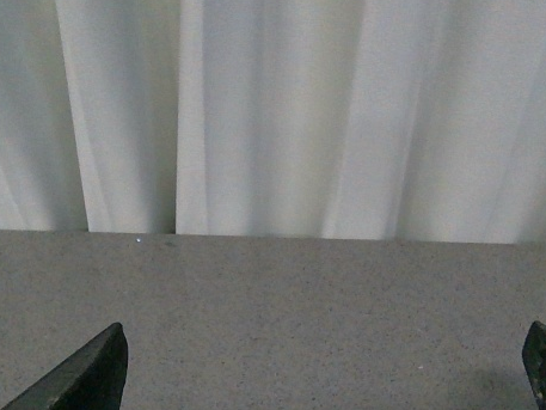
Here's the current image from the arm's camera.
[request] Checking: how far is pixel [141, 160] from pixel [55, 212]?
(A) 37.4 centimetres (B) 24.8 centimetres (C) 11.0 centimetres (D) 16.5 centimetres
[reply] (D) 16.5 centimetres
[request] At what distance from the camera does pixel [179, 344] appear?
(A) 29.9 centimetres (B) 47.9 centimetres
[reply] (B) 47.9 centimetres
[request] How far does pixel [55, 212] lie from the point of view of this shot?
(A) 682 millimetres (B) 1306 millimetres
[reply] (A) 682 millimetres
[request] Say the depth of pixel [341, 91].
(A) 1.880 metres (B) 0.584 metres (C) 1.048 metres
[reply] (B) 0.584 metres
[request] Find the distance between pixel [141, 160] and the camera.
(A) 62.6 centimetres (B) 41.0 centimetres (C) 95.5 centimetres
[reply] (A) 62.6 centimetres
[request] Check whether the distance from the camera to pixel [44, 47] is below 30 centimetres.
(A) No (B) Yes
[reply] (A) No
